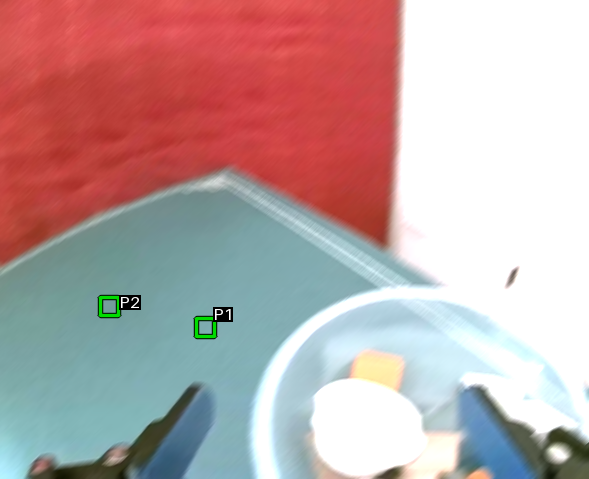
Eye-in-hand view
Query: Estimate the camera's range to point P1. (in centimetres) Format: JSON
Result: {"answer_cm": 23.6}
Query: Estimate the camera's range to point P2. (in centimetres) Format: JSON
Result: {"answer_cm": 26.7}
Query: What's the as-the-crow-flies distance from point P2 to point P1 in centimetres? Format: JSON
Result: {"answer_cm": 11.9}
